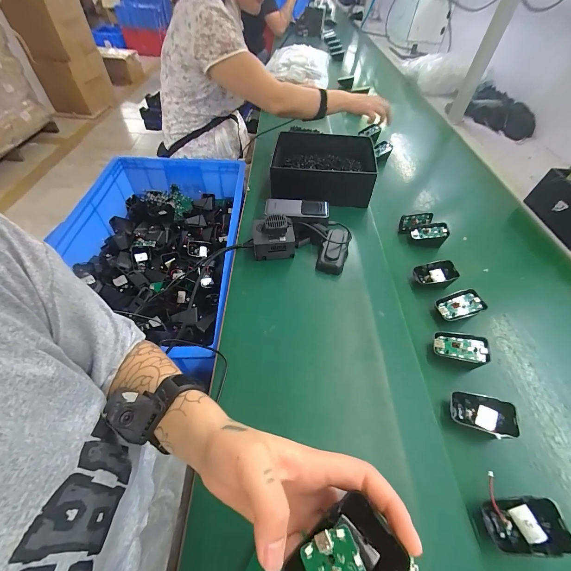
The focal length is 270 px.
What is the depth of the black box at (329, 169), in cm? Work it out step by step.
Edge pixels: (269, 170), (377, 170)
Real size ≈ 26.4 cm
Size in the image = 377 - 269 = 108 px
Distance from the camera = focal length * real size / size in the image = 270 * 26.4 / 108 = 66.0 cm
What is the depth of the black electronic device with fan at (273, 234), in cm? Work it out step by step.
Edge pixels: (273, 214), (273, 259)
Real size ≈ 8.8 cm
Size in the image = 259 - 214 = 45 px
Distance from the camera = focal length * real size / size in the image = 270 * 8.8 / 45 = 52.8 cm
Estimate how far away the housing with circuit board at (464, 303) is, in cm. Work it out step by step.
Edge pixels: (439, 314), (480, 297)
Real size ≈ 7.5 cm
Size in the image = sqrt((480 - 439)^2 + (314 - 297)^2) = 44 px
Distance from the camera = focal length * real size / size in the image = 270 * 7.5 / 44 = 46.0 cm
